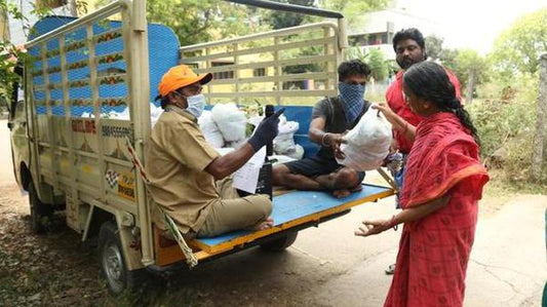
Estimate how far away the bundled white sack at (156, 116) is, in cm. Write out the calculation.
Opposite edges: (152, 102), (152, 127)
True size ≈ 19.2 cm
Size in the image = 127 - 102 = 25 px
Focal length ≈ 450 px
Depth = focal length × true size / size in the image = 450 × 19.2 / 25 = 345.6 cm
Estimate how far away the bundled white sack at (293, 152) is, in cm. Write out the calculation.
Opposite edges: (300, 145), (290, 158)
True size ≈ 15.3 cm
Size in the image = √((300 - 290)² + (158 - 145)²) = 16 px
Depth = focal length × true size / size in the image = 450 × 15.3 / 16 = 430.3 cm
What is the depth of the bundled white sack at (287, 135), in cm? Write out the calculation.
Opposite edges: (288, 120), (282, 154)
True size ≈ 32.6 cm
Size in the image = √((288 - 282)² + (154 - 120)²) = 35 px
Depth = focal length × true size / size in the image = 450 × 32.6 / 35 = 419.1 cm
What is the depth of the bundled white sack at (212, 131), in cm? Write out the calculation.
Opposite edges: (203, 110), (221, 148)
True size ≈ 35.7 cm
Size in the image = √((221 - 203)² + (148 - 110)²) = 42 px
Depth = focal length × true size / size in the image = 450 × 35.7 / 42 = 382.5 cm
